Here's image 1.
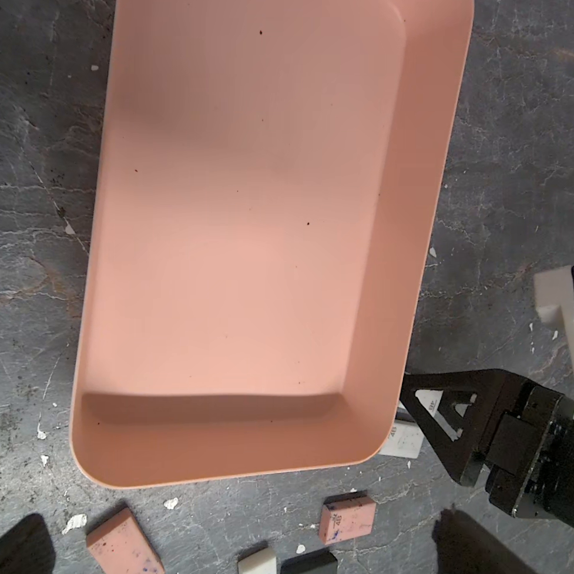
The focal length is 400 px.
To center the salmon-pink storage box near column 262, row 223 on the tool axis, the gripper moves 1.0 centimeters to the right and 3.2 centimeters up.
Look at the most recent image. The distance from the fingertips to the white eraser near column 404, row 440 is 23.9 centimeters.
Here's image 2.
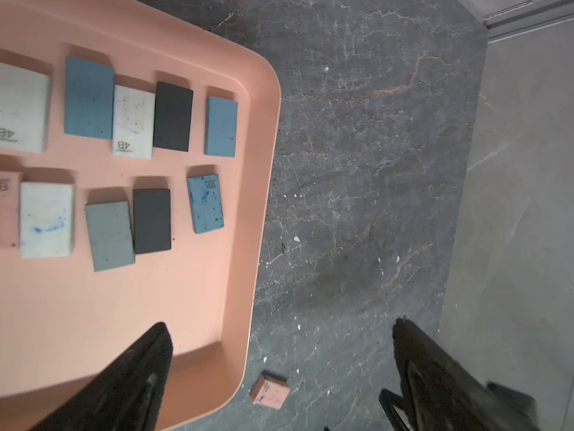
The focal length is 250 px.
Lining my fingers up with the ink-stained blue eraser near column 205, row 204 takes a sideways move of 6.3 centimeters to the left.
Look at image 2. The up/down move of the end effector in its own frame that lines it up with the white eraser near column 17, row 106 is 6.7 centimeters up.
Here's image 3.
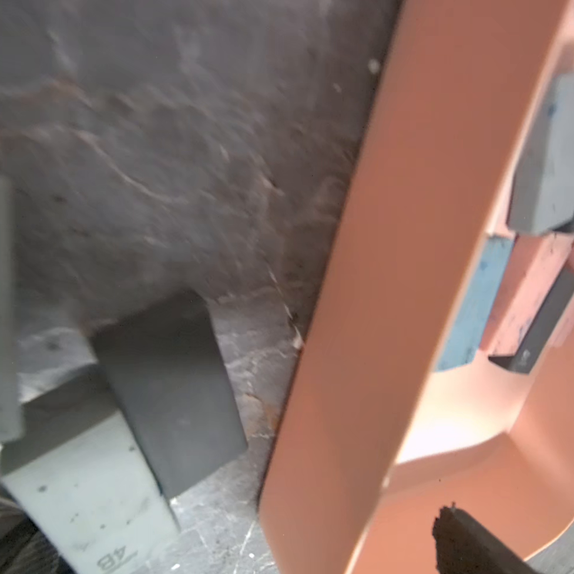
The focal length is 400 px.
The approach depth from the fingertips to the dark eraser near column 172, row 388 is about 0.8 centimeters.
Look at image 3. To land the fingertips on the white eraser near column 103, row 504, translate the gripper 3.1 centimeters to the left, 1.5 centimeters up and 0.2 centimeters back.
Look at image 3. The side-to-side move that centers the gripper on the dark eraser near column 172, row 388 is 1.6 centimeters to the left.
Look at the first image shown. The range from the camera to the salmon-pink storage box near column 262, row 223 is 22.0 centimeters.
